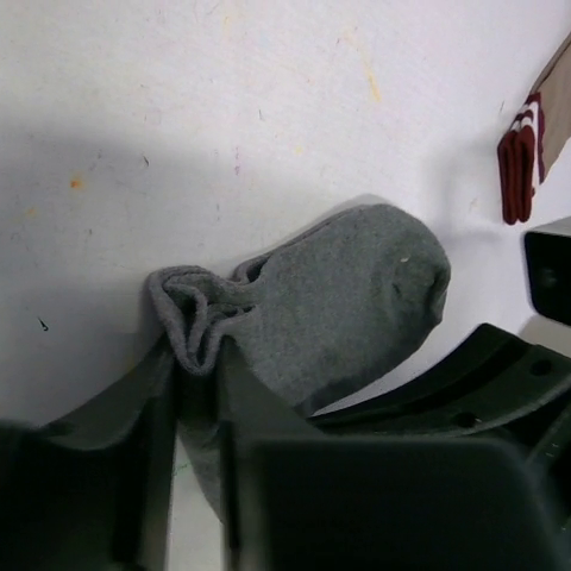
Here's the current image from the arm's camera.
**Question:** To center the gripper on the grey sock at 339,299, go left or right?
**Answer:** right

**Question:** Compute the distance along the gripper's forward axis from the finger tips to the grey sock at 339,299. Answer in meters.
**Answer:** 0.046 m

